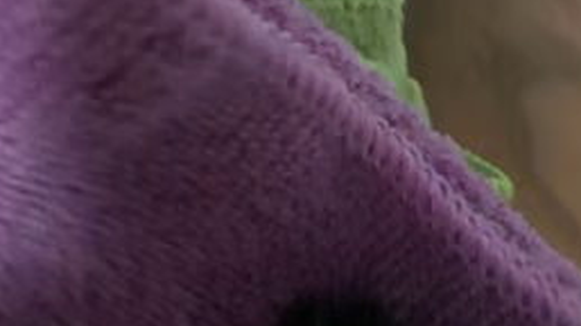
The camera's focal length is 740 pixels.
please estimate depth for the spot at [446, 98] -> 216 mm
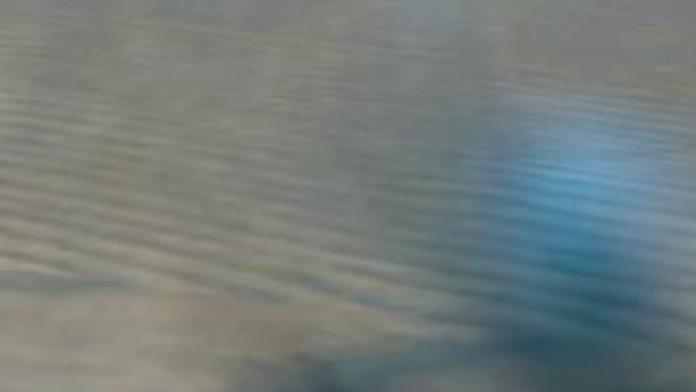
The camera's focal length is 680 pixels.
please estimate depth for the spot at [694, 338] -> 206 mm
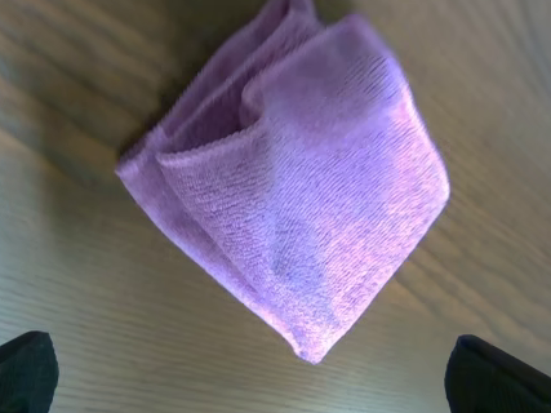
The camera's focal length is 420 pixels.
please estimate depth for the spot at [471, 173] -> 311 mm
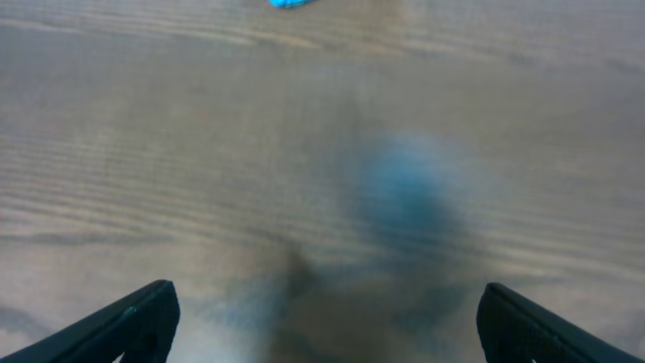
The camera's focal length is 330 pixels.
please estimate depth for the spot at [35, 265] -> 200 mm
